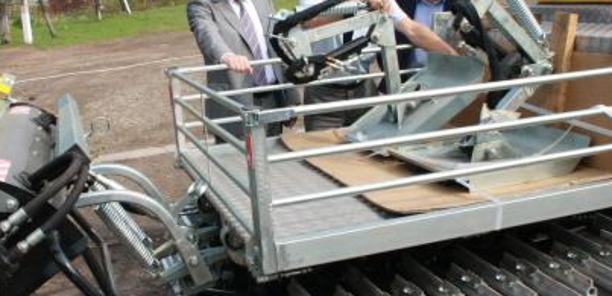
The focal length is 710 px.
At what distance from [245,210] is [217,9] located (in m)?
1.70

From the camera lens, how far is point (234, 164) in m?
3.81

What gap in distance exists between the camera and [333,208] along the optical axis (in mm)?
2994

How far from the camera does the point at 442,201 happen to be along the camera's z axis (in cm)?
290

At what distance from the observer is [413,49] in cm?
466

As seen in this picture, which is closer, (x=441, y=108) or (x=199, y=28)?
(x=441, y=108)

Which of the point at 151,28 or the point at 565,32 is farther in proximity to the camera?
the point at 151,28

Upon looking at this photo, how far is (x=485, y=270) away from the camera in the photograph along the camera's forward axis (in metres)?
3.10

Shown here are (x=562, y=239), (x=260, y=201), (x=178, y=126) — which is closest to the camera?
(x=260, y=201)

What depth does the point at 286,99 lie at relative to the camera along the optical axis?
14.9ft

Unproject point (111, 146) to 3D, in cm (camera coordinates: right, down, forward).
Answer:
(-223, -2, 812)

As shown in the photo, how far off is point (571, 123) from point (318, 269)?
52.1 inches

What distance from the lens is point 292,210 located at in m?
3.01

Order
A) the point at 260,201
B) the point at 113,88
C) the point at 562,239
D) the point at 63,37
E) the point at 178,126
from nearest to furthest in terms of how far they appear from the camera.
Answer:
1. the point at 260,201
2. the point at 562,239
3. the point at 178,126
4. the point at 113,88
5. the point at 63,37

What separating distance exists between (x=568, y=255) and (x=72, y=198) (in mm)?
2124

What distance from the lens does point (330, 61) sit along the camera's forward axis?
11.1 ft

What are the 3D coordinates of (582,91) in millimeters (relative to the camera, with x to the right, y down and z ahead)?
(1288, -263, 3380)

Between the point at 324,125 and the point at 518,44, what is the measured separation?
1530 millimetres

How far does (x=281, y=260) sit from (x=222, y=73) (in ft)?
6.48

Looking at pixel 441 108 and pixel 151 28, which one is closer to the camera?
pixel 441 108

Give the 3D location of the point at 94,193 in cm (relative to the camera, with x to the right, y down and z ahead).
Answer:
(-88, 19, 294)

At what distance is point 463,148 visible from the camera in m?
3.49

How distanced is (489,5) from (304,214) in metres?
1.34
